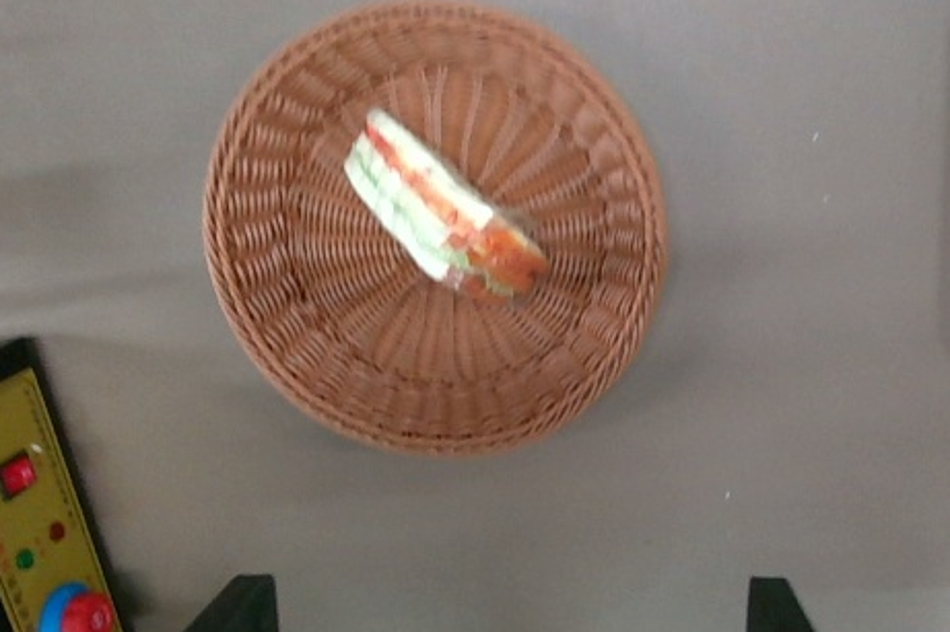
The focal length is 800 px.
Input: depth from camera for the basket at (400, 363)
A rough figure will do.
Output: 58cm
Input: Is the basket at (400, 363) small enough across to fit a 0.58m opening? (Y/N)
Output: Y
